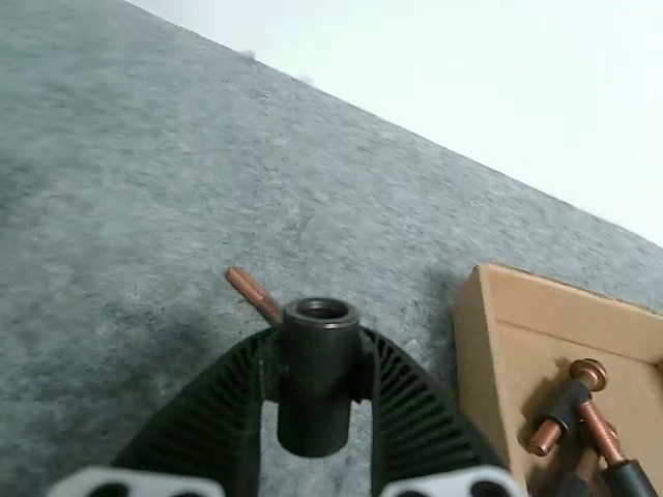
[request] How much farther off is the surface at (x=419, y=238) than the surface at (x=183, y=286) (inches)? Reply in plain English.
[reply] The depth offset of the surface at (x=419, y=238) relative to the surface at (x=183, y=286) is 3.5 inches.
[request] depth from camera for the surface at (x=335, y=363)
Answer in inches. Reply in plain English.
[reply] From the lens, the surface at (x=335, y=363) is about 4.5 inches away.
[request] I'm wondering how far the surface at (x=186, y=135) is from the surface at (x=589, y=214). Answer in inches. Reply in plain English.
[reply] The 3D distance between the surface at (x=589, y=214) and the surface at (x=186, y=135) comes to 14.0 inches.
[request] Pick the nearer of the surface at (x=186, y=135) and the surface at (x=276, y=105). Reply in plain English.
[reply] Between the surface at (x=186, y=135) and the surface at (x=276, y=105), the one that comes first in depth is the surface at (x=186, y=135).
[request] How far back from the lens is the surface at (x=589, y=214) (inches)? Reply in plain English.
[reply] In this image, the depth of the surface at (x=589, y=214) is roughly 17.0 inches.
[request] From the viewpoint of this shot, is the surface at (x=38, y=97) under 16 inches away? Reply YES or NO.
[reply] YES
[request] Please compute the straight-line distance between the surface at (x=183, y=286) and the surface at (x=335, y=363). Answer in inches. Reply in plain English.
[reply] From the surface at (x=183, y=286) to the surface at (x=335, y=363) it is 6.0 inches.
